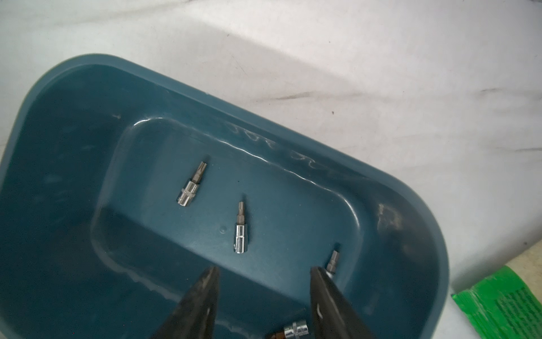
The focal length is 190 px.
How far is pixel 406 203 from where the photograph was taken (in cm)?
9.5

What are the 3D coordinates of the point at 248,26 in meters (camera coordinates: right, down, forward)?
(-0.014, -0.114, 0.162)

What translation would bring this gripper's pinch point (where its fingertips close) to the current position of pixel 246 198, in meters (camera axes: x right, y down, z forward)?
(-0.017, -0.028, 0.066)

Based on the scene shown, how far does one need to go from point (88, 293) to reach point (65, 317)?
0.061 ft

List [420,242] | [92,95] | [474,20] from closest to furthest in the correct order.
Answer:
[420,242]
[92,95]
[474,20]

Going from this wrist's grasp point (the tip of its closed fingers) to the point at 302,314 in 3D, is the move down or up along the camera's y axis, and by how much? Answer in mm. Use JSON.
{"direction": "down", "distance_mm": 63}

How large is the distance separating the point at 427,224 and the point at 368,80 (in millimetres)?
113

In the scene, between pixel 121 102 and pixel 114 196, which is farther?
pixel 114 196

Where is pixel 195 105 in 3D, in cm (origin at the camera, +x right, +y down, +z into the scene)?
(-4.1, -3.5, 11.2)

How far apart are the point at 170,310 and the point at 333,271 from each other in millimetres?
140

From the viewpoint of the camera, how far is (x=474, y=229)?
0.152 meters

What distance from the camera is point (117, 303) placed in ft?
0.490

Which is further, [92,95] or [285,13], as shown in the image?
[285,13]

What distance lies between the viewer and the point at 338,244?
6.18 inches

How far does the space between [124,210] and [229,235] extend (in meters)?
0.096

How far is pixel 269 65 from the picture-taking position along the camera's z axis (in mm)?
161

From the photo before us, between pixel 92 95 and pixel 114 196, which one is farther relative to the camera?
pixel 114 196

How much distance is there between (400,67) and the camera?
154 mm

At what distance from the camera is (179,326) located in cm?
6.0

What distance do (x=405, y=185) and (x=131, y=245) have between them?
0.209 meters

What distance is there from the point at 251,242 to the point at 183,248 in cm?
6.0

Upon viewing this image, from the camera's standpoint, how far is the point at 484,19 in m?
0.150

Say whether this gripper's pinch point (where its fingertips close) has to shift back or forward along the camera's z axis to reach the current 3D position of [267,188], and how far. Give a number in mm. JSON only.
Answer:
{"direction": "forward", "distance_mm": 65}

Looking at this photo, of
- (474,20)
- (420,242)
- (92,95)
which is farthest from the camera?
(474,20)

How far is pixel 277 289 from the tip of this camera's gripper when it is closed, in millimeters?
79

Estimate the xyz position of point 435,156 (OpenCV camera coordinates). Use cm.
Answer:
(13.8, -1.0, 15.3)

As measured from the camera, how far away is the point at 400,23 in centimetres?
15.4
